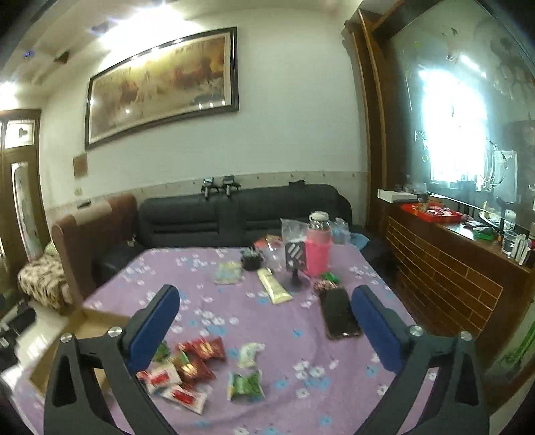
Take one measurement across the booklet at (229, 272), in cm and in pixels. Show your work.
Physical size ≈ 8.8 cm
Opposite edges: (215, 272), (242, 272)
Apparent size = 242 - 215 = 27 px
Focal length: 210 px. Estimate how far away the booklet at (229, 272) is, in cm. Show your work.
Distance from the camera = focal length · physical size / apparent size = 210 · 8.8 / 27 = 68.4 cm
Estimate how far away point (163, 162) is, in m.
1.709
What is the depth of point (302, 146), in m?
1.691
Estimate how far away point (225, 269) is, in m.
0.650
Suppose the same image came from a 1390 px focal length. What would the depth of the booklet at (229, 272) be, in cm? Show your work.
Distance from the camera = focal length · physical size / apparent size = 1390 · 8.8 / 27 = 453.0 cm
